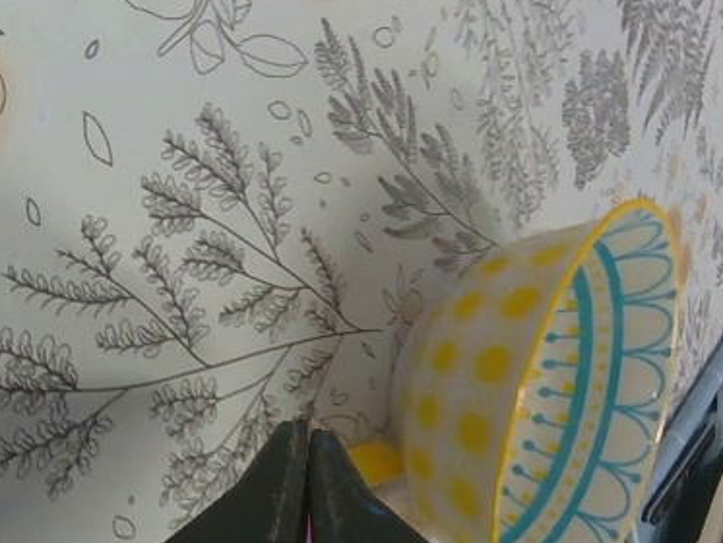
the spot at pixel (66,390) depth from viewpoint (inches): 5.3
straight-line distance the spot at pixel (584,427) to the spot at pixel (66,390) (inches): 7.2
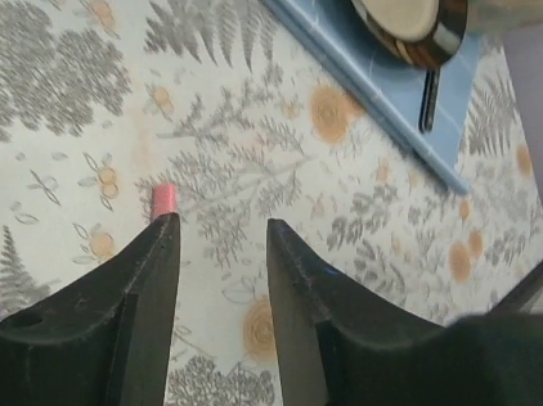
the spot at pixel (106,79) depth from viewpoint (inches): 10.6
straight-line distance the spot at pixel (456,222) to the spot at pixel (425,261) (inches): 2.8
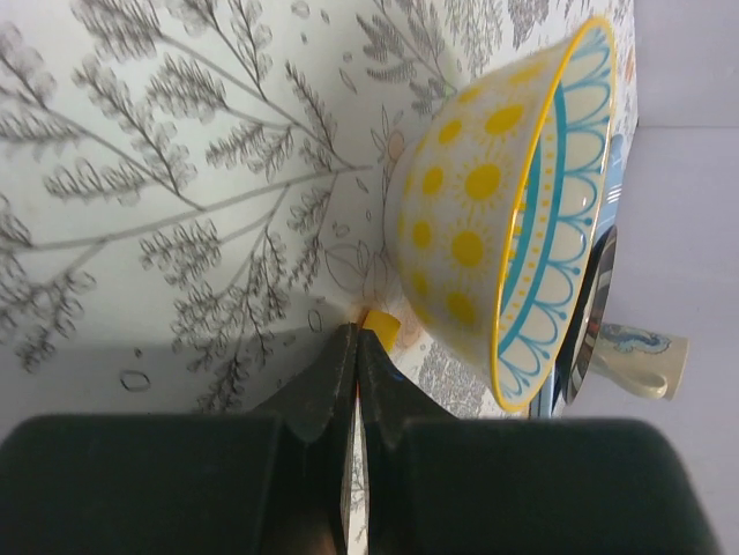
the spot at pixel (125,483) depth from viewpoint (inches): 1.2
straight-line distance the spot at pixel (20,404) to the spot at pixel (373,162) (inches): 4.3
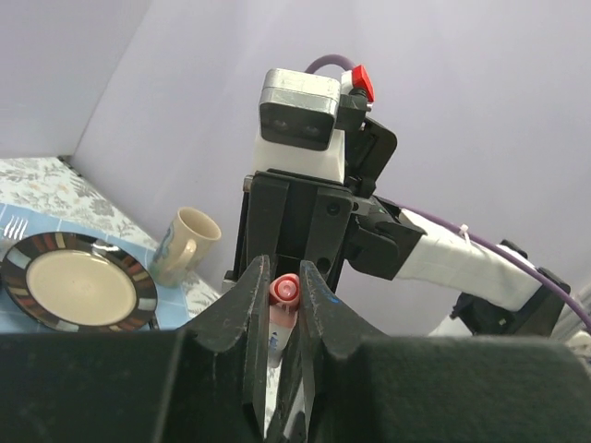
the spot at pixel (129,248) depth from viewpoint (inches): 27.8
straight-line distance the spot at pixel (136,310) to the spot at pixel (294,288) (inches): 20.6
